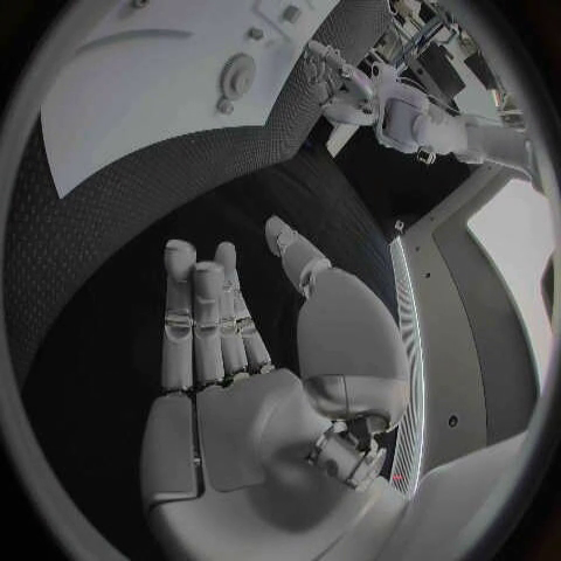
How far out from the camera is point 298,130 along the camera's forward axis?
0.47 m

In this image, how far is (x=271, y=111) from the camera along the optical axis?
11.16 inches

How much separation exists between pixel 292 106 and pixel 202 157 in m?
0.28

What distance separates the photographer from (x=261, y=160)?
1.449 ft

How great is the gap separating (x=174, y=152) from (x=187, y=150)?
2.4 centimetres

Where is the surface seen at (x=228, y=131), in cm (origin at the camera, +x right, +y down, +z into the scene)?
(-9.0, -22.2, 23.8)

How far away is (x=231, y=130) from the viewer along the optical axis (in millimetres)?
241

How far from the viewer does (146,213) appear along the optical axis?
7.94 inches

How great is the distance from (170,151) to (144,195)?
67mm

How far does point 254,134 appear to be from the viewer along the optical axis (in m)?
0.31

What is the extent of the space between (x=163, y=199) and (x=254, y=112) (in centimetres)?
21.9

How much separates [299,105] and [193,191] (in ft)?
1.17

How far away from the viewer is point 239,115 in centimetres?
22.1

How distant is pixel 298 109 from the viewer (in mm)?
359

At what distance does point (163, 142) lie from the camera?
146mm

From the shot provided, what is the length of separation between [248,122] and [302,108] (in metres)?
0.24

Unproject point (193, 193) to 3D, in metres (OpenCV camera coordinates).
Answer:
(-0.172, -0.143, 0.282)

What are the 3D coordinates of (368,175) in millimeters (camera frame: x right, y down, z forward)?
(1630, -1464, 2270)
